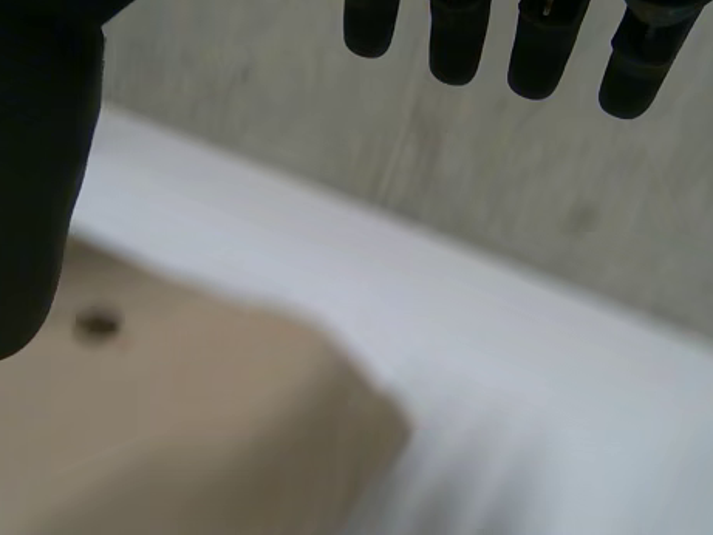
Q: What is the range offset of point column 237, row 2 behind point column 509, row 467? Answer in a sentence.
A: The extra depth of point column 237, row 2 over point column 509, row 467 is 40.8 cm.
Q: What is the range offset of point column 259, row 37 behind point column 354, row 285? Answer in a sentence.
A: The extra depth of point column 259, row 37 over point column 354, row 285 is 24.1 cm.
Q: What is the range offset of point column 487, row 173 behind point column 320, row 299? Answer in a sentence.
A: The extra depth of point column 487, row 173 over point column 320, row 299 is 19.4 cm.
Q: 40 cm — is point column 571, row 220 closer than that to the camera? True or false?
A: False
Q: Checking: how far is point column 259, row 37 from point column 571, row 220? Answer in a sentence.
A: As the crow flies, point column 259, row 37 to point column 571, row 220 is 40.9 cm.
